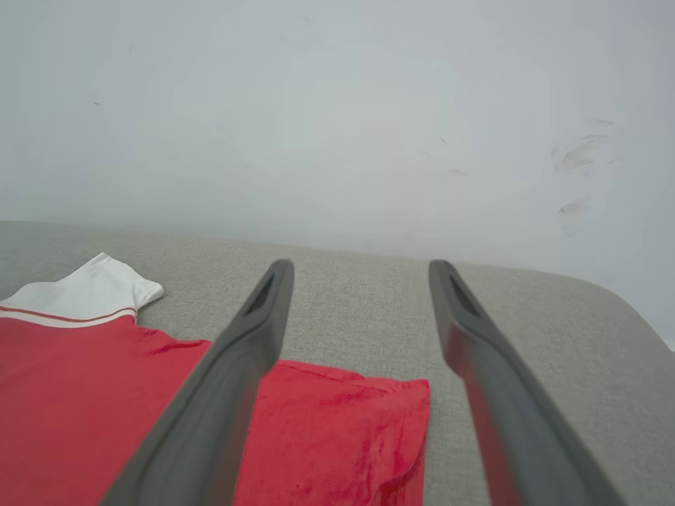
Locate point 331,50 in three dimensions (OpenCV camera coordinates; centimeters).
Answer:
(-0.9, -31.4, 52.2)

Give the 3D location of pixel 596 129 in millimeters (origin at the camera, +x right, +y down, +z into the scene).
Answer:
(400, -191, 497)

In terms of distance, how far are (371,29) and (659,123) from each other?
0.459 metres

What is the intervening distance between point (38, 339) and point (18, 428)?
3.96 inches

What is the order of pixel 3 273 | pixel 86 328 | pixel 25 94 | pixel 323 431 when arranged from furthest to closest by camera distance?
pixel 25 94
pixel 3 273
pixel 86 328
pixel 323 431

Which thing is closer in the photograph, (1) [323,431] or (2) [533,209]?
(1) [323,431]

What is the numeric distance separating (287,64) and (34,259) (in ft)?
1.503

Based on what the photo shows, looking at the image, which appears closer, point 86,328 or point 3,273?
point 86,328

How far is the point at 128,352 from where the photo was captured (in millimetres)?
314

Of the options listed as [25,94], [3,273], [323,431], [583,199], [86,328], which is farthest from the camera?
[25,94]

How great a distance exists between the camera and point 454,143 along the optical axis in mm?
552

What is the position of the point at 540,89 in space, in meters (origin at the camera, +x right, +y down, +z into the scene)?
(0.303, -0.246, 0.488)

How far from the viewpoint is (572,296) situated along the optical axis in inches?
15.55

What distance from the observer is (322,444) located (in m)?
0.240

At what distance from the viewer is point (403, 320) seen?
348 millimetres

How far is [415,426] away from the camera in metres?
0.242

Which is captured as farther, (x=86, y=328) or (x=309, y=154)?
(x=309, y=154)

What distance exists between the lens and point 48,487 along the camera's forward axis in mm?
223

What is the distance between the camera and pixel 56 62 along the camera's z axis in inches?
24.60

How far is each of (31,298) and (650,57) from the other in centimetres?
84.2

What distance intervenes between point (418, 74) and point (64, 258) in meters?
0.567

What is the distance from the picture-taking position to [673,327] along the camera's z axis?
2.091 feet

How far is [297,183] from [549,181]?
439 millimetres
